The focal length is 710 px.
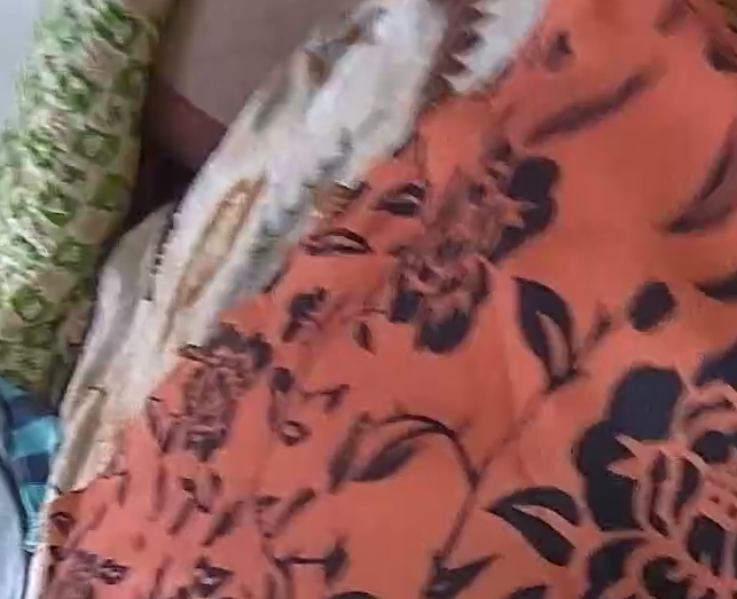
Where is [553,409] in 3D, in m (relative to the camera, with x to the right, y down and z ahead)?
(0.041, 0.024, 0.150)

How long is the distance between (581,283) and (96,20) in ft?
1.82

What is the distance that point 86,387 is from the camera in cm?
65.4

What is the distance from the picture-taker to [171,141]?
2.290 feet

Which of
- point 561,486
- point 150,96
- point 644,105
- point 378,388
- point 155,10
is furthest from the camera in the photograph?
point 150,96

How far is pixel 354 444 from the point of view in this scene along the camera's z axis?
20.7 cm

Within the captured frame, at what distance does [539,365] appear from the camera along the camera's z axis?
15.8cm

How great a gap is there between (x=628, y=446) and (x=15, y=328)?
2.397 feet

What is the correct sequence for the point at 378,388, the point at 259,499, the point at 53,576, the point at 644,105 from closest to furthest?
the point at 644,105, the point at 378,388, the point at 259,499, the point at 53,576

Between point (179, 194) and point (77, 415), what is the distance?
0.26 metres

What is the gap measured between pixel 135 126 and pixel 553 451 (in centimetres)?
61.1

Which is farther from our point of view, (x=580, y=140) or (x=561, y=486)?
(x=580, y=140)

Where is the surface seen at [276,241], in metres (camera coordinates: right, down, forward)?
(-0.058, -0.037, 0.442)

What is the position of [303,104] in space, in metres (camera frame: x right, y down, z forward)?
(-0.053, -0.156, 0.547)

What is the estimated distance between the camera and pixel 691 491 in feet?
0.38

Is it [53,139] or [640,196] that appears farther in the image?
[53,139]

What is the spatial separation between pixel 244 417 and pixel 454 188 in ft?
0.44

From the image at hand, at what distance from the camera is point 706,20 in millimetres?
164

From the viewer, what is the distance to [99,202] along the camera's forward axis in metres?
0.67

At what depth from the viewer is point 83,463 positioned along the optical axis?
23.80 inches

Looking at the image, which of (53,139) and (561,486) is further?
(53,139)

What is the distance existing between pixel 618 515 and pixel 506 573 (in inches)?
1.14

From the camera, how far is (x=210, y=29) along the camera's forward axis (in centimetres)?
60.8
